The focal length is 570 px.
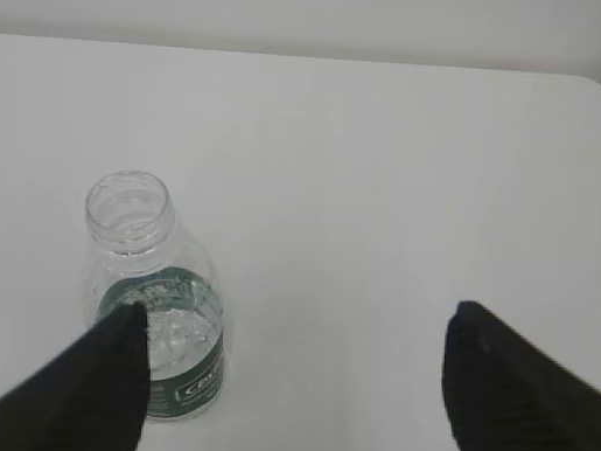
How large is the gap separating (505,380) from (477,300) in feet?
1.006

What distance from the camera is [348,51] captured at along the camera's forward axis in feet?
1.748

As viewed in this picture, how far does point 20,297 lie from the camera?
362mm

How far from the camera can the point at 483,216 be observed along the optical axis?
428mm

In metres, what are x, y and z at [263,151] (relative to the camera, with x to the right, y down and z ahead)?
(-0.029, -0.058, 0.449)

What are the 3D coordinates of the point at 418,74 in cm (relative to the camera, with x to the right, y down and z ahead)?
(10.7, -13.7, 51.6)

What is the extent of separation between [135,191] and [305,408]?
0.184m

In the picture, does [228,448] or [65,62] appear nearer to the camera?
[228,448]

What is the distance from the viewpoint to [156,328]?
0.799 feet

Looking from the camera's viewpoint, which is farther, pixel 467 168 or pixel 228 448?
pixel 467 168

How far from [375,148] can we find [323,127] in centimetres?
4.6

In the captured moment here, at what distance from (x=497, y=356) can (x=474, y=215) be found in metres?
0.347

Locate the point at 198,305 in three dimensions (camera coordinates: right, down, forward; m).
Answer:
(-0.044, 0.035, 0.251)

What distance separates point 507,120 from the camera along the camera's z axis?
0.489 m

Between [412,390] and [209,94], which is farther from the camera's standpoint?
[209,94]

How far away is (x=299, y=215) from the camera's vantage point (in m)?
0.415

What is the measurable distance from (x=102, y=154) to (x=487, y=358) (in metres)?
0.388

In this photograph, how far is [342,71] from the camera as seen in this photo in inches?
20.03

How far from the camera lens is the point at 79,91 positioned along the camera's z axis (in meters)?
0.468

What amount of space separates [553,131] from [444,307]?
0.681ft

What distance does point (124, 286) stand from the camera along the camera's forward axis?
0.225 metres
